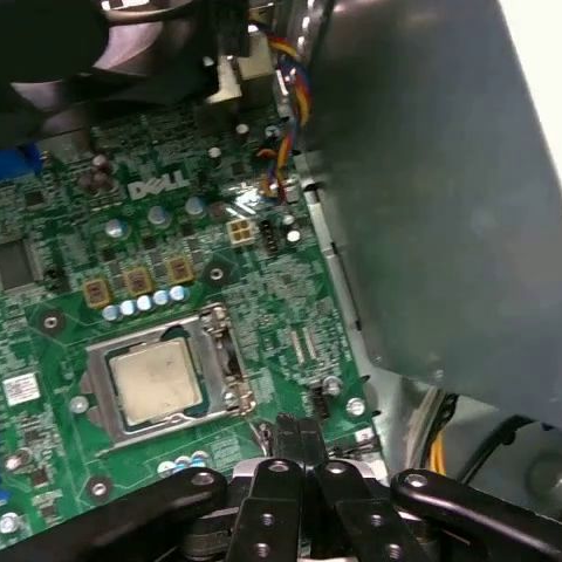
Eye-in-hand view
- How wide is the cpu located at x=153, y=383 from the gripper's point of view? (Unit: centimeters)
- Width-wise, the cpu located at x=153, y=383 comes in at 3.4 centimeters.
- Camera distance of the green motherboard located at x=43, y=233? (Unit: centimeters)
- From the lens, the green motherboard located at x=43, y=233 is about 20.7 centimeters away.
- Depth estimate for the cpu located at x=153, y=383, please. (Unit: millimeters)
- In this image, the depth of the cpu located at x=153, y=383 is roughly 201 millimeters.
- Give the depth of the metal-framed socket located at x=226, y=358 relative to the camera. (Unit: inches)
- The metal-framed socket located at x=226, y=358 appears at a camera distance of 8.3 inches.
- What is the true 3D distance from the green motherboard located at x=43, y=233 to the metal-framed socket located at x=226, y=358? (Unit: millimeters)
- The distance of the green motherboard located at x=43, y=233 from the metal-framed socket located at x=226, y=358 is about 99 millimeters.
